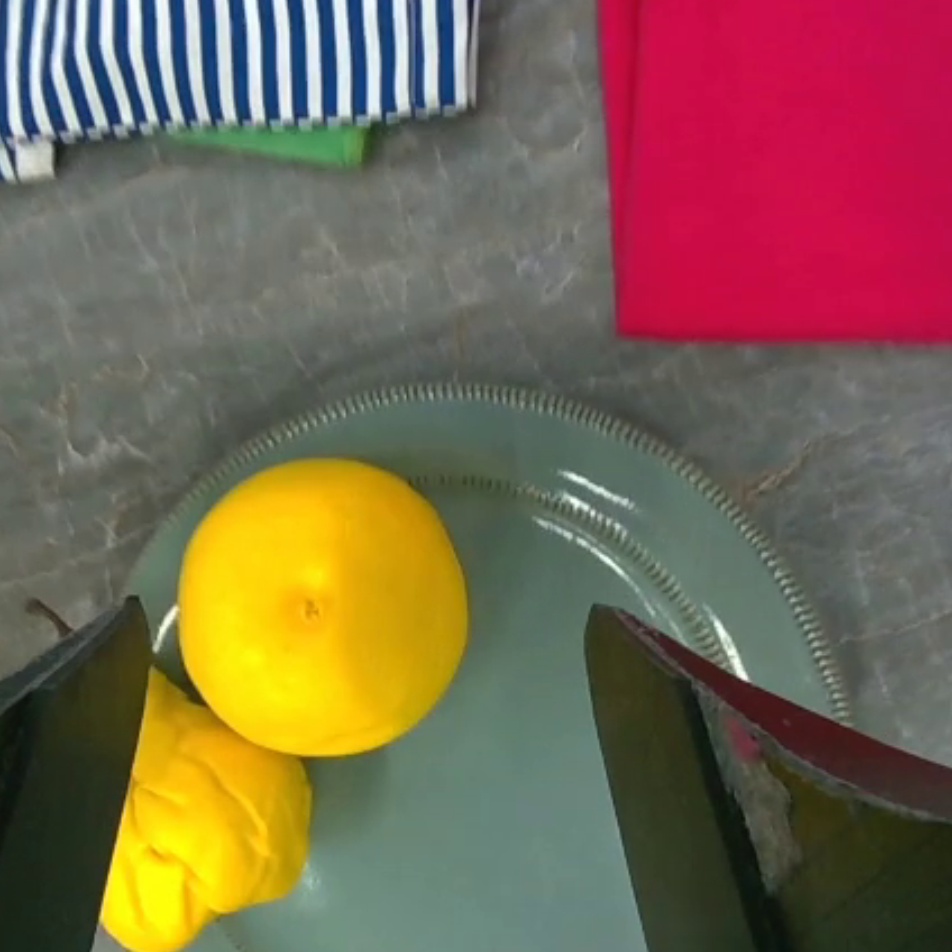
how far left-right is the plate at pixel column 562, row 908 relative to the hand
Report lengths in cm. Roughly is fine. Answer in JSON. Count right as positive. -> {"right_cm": 5}
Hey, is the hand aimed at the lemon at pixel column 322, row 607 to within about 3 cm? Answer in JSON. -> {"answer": false}
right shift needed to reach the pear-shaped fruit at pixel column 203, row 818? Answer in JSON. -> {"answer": false}
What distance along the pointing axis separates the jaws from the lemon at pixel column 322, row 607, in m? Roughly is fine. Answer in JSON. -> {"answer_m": 0.03}
